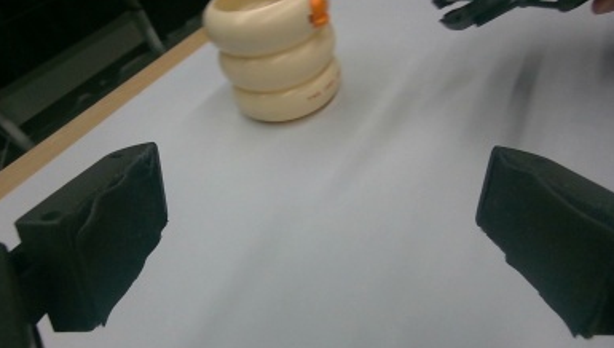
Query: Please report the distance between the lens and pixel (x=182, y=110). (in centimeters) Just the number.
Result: 36.9
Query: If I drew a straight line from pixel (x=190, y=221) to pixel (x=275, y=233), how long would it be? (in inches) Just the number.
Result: 2.7
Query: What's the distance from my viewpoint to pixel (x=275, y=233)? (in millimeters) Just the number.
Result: 232
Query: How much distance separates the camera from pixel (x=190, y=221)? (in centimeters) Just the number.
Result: 25.6
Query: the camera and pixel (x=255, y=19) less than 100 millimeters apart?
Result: No.
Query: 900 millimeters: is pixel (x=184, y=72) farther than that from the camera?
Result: No.
